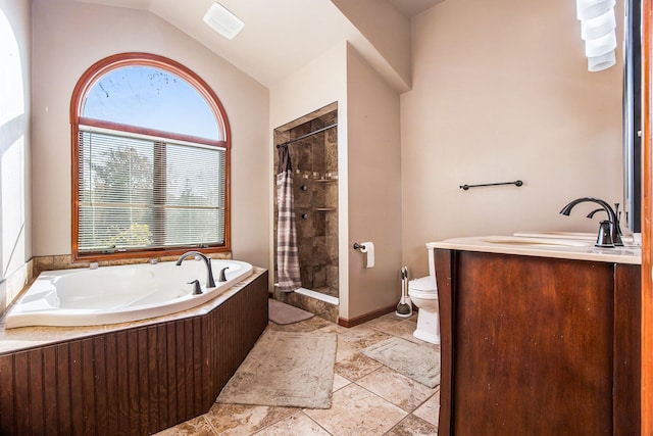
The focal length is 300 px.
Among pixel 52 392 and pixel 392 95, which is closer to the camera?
pixel 52 392

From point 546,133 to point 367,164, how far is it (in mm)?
1409

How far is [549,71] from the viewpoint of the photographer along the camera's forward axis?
2.29m

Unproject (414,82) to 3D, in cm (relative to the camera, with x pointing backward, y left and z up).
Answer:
(-313, -92, 142)

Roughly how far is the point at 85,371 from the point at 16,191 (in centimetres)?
146

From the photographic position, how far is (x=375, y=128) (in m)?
2.94

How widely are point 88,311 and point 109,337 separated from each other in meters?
0.19

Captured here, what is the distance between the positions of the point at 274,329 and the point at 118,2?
10.6 feet

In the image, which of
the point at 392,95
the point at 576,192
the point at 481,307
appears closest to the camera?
the point at 481,307

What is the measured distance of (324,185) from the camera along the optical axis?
13.4 ft

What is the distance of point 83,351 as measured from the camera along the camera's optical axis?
1.23 metres

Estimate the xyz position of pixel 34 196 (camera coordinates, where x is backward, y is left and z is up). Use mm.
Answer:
(-2344, 2279, 167)

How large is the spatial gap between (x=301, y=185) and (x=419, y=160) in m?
1.49

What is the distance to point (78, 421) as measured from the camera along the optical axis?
122 centimetres

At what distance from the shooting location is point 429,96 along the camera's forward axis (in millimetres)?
3012

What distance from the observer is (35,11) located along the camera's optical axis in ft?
7.83

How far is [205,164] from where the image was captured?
3236 millimetres

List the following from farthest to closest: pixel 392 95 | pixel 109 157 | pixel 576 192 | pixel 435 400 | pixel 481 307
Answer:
pixel 392 95 → pixel 109 157 → pixel 576 192 → pixel 435 400 → pixel 481 307

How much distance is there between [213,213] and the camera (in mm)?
3287

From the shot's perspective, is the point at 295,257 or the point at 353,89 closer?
the point at 353,89

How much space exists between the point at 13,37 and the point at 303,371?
278cm

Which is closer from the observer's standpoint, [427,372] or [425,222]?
[427,372]

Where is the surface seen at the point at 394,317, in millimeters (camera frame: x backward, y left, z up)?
(-2943, -664, -969)
